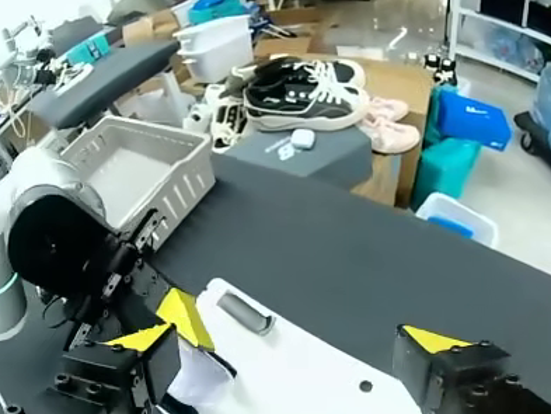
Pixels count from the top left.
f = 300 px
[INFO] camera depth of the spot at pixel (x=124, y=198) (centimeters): 47
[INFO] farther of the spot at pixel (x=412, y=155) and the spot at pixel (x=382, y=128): spot at pixel (x=412, y=155)
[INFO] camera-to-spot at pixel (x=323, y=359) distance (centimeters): 25
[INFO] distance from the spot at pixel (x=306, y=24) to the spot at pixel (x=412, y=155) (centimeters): 197
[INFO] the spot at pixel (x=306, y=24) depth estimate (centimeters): 231
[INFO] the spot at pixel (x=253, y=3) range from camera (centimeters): 288
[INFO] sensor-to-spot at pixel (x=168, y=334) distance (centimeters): 9
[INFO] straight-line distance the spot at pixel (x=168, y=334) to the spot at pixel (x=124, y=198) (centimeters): 45
